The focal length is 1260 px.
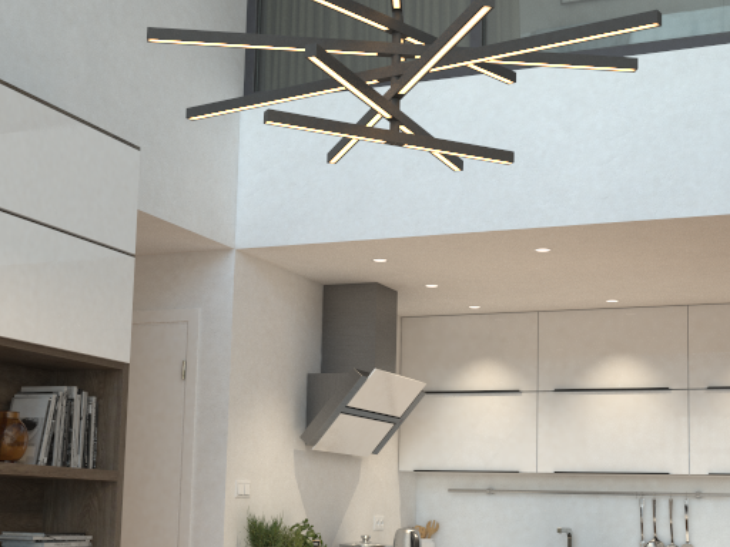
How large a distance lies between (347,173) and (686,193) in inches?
59.6

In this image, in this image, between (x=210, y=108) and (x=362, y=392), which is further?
(x=362, y=392)

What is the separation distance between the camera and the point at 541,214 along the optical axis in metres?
5.34

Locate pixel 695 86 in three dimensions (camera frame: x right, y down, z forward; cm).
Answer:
(133, -75, 518)

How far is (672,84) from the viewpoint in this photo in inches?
205

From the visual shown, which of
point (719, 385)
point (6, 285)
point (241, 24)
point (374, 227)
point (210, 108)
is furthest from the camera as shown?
point (719, 385)

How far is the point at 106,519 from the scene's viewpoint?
14.3 ft

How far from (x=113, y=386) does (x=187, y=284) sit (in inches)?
61.6

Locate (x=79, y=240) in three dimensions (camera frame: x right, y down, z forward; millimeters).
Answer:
(-957, -111, 4232)

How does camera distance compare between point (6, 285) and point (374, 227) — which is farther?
point (374, 227)

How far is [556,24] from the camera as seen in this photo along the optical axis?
552 centimetres

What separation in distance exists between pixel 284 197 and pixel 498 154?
10.0 feet

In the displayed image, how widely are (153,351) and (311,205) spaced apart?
1039 mm

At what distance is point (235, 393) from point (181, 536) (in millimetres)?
699

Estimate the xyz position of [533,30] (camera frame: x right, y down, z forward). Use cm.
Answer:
(73, -105, 556)

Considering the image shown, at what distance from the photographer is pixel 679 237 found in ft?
17.9

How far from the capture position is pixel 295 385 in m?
6.41

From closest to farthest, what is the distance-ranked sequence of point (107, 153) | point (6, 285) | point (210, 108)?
1. point (210, 108)
2. point (6, 285)
3. point (107, 153)

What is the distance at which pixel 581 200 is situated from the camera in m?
5.28

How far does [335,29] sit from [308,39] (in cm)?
324

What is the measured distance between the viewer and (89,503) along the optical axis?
4407 mm

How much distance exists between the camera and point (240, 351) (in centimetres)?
590

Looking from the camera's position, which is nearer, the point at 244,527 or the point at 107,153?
the point at 107,153
